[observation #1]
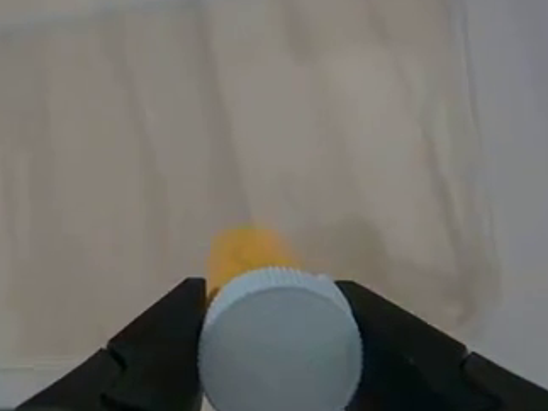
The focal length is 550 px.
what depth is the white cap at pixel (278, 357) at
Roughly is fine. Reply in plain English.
The white cap at pixel (278, 357) has a depth from the camera of 8cm.
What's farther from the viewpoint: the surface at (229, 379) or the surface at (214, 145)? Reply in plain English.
Ranking the surface at (229, 379) and the surface at (214, 145) by depth, the farther comes out as the surface at (214, 145).
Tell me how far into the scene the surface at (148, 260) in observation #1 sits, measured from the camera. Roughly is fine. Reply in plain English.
In camera coordinates, the surface at (148, 260) in observation #1 has a depth of 17cm.
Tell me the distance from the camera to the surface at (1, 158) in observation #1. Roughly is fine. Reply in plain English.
The scene depth at the surface at (1, 158) in observation #1 is 19cm.
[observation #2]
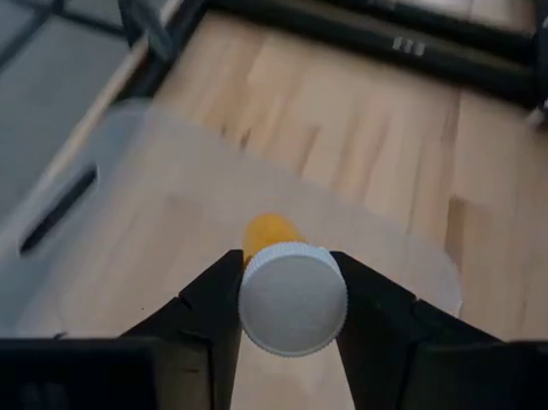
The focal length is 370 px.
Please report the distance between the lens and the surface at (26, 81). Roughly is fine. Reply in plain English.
From where the picture was taken, the surface at (26, 81) is about 129cm away.
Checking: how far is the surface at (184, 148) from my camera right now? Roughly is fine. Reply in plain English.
The surface at (184, 148) appears at a camera distance of 29cm.
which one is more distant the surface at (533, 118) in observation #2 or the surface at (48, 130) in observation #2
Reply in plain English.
Looking at the surface at (533, 118) in observation #2 and the surface at (48, 130) in observation #2, the one further back is the surface at (48, 130) in observation #2.
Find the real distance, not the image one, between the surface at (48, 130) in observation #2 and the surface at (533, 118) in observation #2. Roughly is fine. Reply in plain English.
The segment joining the surface at (48, 130) in observation #2 and the surface at (533, 118) in observation #2 has a length of 133cm.
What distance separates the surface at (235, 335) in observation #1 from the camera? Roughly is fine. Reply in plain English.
The surface at (235, 335) in observation #1 appears at a camera distance of 8cm.
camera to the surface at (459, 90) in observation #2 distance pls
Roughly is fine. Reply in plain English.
The surface at (459, 90) in observation #2 has a depth from the camera of 36cm.
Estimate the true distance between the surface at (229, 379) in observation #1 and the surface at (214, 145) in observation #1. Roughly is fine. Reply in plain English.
The straight-line distance between the surface at (229, 379) in observation #1 and the surface at (214, 145) in observation #1 is 10cm.
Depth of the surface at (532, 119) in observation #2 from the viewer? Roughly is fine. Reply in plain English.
From the lens, the surface at (532, 119) in observation #2 is about 33cm away.
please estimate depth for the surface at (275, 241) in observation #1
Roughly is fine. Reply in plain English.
From where the picture was taken, the surface at (275, 241) in observation #1 is about 16cm away.
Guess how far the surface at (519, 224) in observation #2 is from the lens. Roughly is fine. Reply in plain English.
Looking through the camera, the surface at (519, 224) in observation #2 is about 29cm away.
